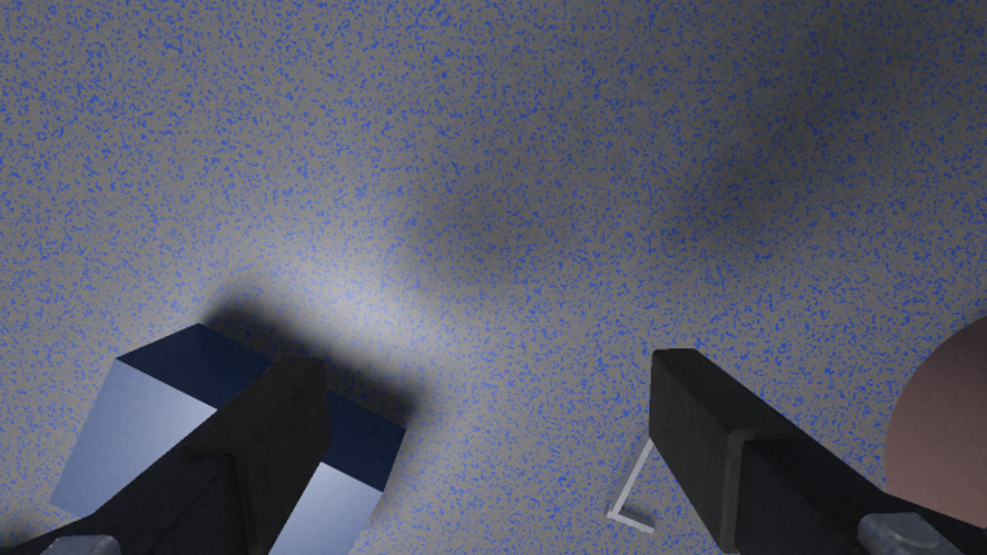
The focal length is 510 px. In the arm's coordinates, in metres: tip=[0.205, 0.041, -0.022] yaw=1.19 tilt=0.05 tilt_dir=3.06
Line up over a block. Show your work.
Block: pixel (187, 393)
Where the gripper would land: (490, 327)
Error right in the image ≈ -0.082 m
Error up in the image ≈ -0.007 m
Image right, in the arm's axes = (cos(yaw), sin(yaw)) = (cos(1.19), sin(1.19)) = (0.372, 0.928)
Image up, in the arm's axes = (-sin(yaw), cos(yaw)) = (-0.928, 0.372)
Move = error right × image right + error up × image up = -0.082 × (0.372, 0.928) + (-0.007) × (-0.928, 0.372) = (-0.024, -0.079) m
New position = tip + move = (0.205, 0.041) + (-0.024, -0.079) = (0.181, -0.038) m
Length of the move = √((-0.024)² + (-0.079)²) = 0.083 m
Lined up to begin with (within 0.02 m)? 0.083 ≥ 0.02, so no
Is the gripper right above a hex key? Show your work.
Hex key: pixel (626, 487)
Where the gripper would land: (490, 327)
Error right in the image ≈ 0.047 m
Error up in the image ≈ -0.059 m
Image right, in the arm's axes = (cos(yaw), sin(yaw)) = (cos(1.19), sin(1.19)) = (0.372, 0.928)
Image up, in the arm's axes = (-sin(yaw), cos(yaw)) = (-0.928, 0.372)
Move = error right × image right + error up × image up = 0.047 × (0.372, 0.928) + (-0.059) × (-0.928, 0.372) = (0.072, 0.022) m
New position = tip + move = (0.205, 0.041) + (0.072, 0.022) = (0.277, 0.063) m
Length of the move = √(0.072² + 0.022²) = 0.075 m
Lined up (within 0.02 m)? 0.075 ≥ 0.02, so no
